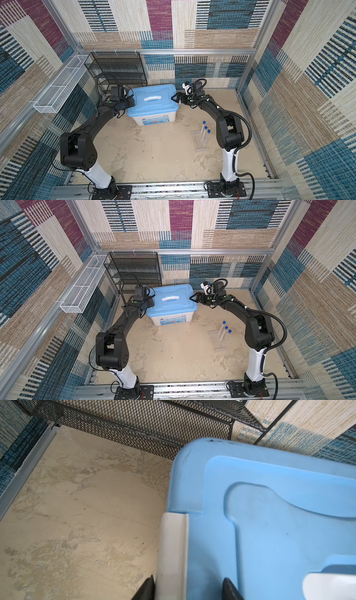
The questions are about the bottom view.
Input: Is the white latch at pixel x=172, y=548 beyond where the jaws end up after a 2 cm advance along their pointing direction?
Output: Nope.
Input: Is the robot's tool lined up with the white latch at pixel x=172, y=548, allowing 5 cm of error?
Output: Yep.
